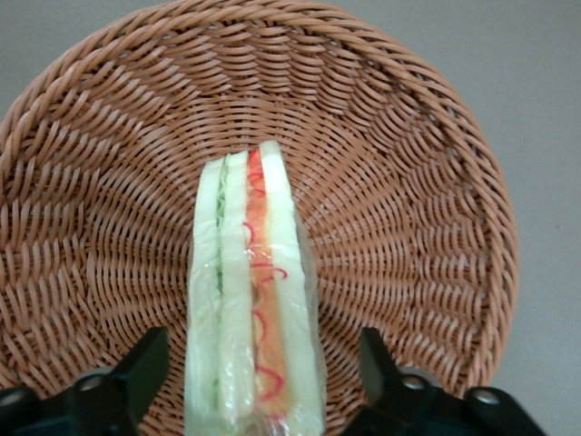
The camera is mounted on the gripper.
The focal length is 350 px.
### How far do the arm's fingertips sit from the sandwich seen at x=255, y=292?
about 3.0 cm

